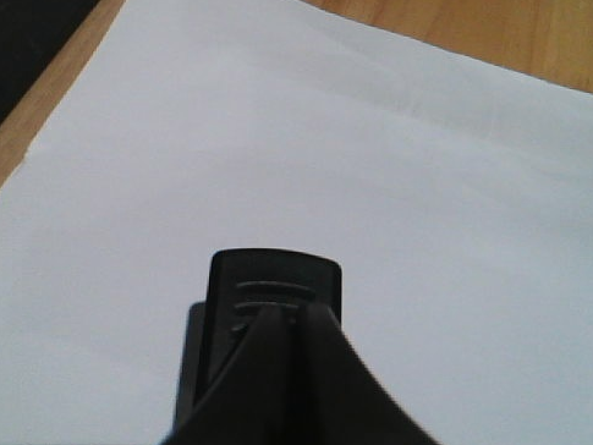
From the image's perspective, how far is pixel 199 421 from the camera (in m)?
0.079

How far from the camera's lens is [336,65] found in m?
0.245

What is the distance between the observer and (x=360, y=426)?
0.256 ft

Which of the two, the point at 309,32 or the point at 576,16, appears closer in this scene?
the point at 309,32

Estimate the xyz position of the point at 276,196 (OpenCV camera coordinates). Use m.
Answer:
(-0.007, -0.009, 0.219)

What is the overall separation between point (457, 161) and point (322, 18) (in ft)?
0.273

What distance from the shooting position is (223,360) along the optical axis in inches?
5.20

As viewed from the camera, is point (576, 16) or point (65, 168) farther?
point (576, 16)

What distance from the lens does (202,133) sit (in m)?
0.223

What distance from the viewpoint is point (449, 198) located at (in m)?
0.229

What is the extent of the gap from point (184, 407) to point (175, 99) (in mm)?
113

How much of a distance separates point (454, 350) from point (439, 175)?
0.068 m

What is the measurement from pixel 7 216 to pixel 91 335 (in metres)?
0.049

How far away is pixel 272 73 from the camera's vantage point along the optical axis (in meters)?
0.240

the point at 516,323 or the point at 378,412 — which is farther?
the point at 516,323

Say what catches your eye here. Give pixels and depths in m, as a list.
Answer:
- paper (427, 203): 0.227 m

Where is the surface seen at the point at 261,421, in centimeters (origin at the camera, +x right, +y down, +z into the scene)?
(-0.5, 2.6, 7.9)

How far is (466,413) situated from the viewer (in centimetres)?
19.3
